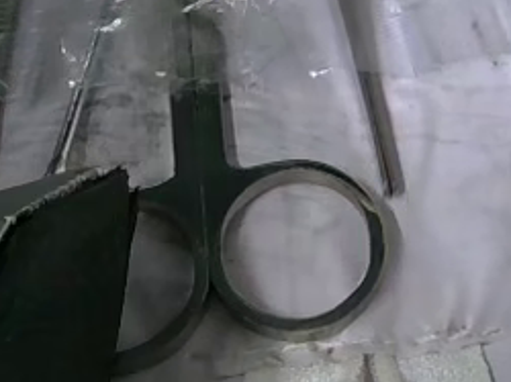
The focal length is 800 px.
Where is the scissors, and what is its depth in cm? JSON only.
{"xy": [207, 195], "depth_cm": 10.6}
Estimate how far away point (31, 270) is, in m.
0.07
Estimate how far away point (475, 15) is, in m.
0.13
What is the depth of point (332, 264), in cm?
10.1
